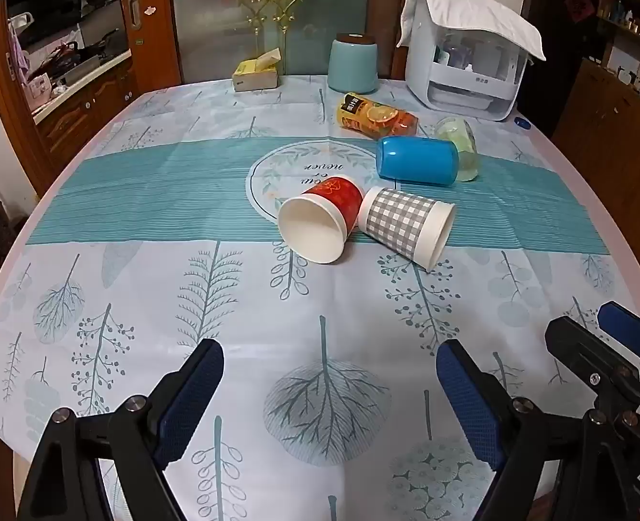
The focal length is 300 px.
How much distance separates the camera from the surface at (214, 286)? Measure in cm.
27.7 centimetres.
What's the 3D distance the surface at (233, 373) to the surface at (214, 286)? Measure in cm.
9.1 centimetres.
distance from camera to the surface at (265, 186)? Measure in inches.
14.6 inches.
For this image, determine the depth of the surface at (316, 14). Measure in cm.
57.5 centimetres.
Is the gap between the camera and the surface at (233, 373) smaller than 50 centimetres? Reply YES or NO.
YES.
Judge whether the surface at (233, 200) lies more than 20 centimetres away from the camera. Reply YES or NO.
YES.
